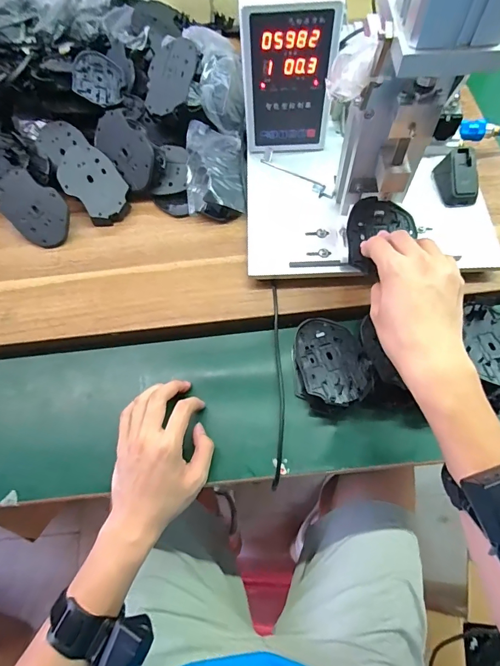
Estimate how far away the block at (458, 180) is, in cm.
48.6
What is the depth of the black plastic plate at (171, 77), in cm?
54.5
